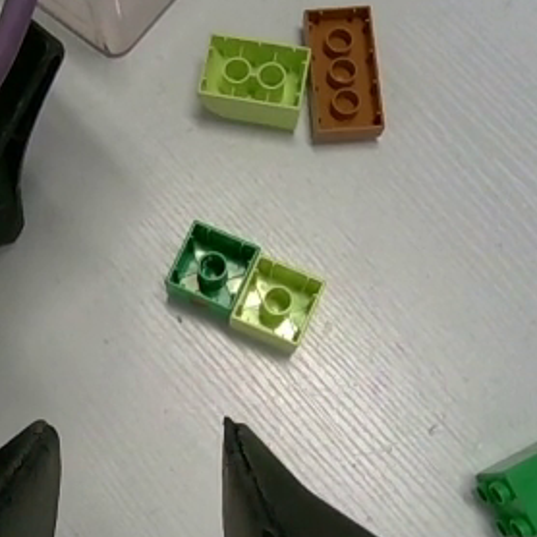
Looking at the picture, what's the actual width of the orange lego? Give it in cm. Digits only.
3.1

Estimate depth: the orange lego. Give it in cm. Digits only.
35.6

